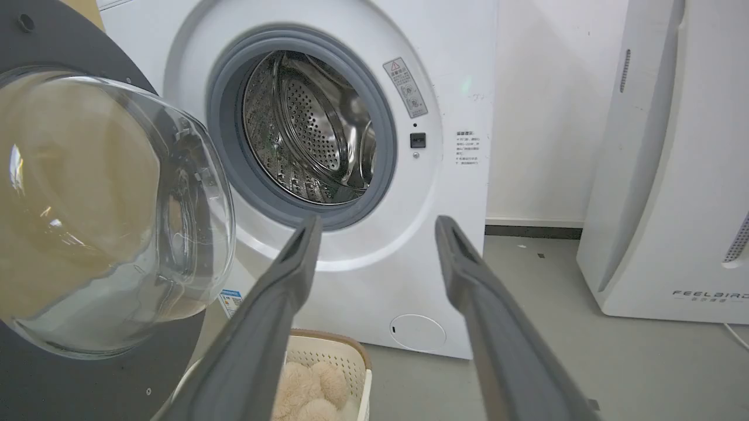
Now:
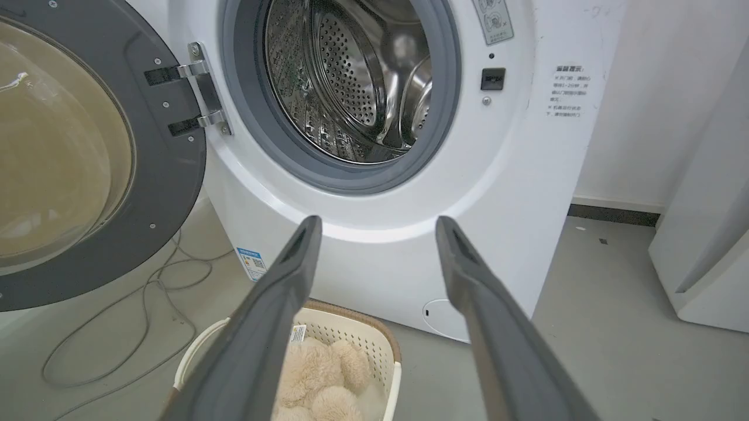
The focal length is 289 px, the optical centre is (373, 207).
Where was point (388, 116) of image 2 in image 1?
[350, 160]
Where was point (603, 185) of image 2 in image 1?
[534, 207]
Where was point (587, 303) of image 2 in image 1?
[530, 309]
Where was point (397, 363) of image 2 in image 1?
[368, 371]
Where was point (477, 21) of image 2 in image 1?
[402, 102]
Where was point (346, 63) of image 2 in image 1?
[311, 119]
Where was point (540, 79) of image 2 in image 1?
[447, 140]
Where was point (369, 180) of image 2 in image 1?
[335, 218]
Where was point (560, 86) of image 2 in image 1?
[461, 144]
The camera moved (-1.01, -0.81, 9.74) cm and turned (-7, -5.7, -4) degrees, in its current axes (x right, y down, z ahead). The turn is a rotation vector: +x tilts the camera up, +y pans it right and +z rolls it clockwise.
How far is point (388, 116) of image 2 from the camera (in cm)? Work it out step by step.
Match in image 1: (350, 160)
Lens distortion: small
Corrected for the turn = (350, 160) rotated by (7, 5.7, 4) degrees = (383, 122)
Shift in y = 122 - 116 = 6 px, too small to triangulate
Depth by eye ≈ 75.7 cm
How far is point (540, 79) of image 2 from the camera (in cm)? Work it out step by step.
Match in image 1: (447, 140)
Lens distortion: small
Corrected for the turn = (447, 140) rotated by (7, 5.7, 4) degrees = (488, 105)
Shift in x = 488 - 540 = -52 px
Pixels from centre = 488 - 373 = 115 px
Depth = (focal length * move right - pixels from centre * move ahead) / shift = (289 * (-1.01) - 115 * 9.74) / (-52) = (-291.89 - 1120.1) / (-52) = -1411.99 / (-52) = 27.2 cm
